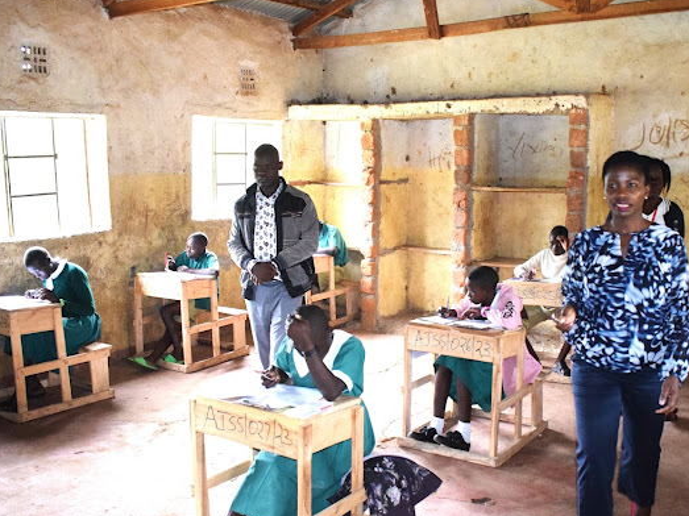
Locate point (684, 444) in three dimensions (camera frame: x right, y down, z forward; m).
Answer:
(2.22, 1.22, 4.71)

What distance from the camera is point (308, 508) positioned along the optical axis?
290cm

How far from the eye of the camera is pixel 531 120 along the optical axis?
8.25 m

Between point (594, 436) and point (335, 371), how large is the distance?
1.10 meters

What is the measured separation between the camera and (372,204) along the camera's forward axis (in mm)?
7966

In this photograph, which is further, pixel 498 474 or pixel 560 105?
pixel 560 105

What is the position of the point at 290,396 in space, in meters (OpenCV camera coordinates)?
(-0.23, 0.59, 3.15)

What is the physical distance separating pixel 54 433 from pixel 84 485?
96 cm

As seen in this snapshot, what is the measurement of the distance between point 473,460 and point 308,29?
5.60m

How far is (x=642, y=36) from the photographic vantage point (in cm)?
672

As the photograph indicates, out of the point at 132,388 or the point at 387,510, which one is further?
the point at 132,388

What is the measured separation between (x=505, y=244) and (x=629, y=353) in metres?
5.87

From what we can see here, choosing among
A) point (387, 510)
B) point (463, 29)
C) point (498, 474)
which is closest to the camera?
point (387, 510)

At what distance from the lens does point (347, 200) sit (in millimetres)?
8887

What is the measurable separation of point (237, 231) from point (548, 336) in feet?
12.2

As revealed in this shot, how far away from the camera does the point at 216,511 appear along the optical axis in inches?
154

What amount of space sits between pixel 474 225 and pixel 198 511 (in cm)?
530

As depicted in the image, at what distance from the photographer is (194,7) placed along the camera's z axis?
288 inches

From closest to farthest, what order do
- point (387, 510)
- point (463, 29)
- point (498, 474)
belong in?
point (387, 510) → point (498, 474) → point (463, 29)

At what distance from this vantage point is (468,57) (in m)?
7.66

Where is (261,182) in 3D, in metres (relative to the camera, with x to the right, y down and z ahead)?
(-0.54, -0.49, 4.93)

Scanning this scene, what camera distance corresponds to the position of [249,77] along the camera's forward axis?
7979 mm

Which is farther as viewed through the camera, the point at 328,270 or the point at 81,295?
the point at 328,270
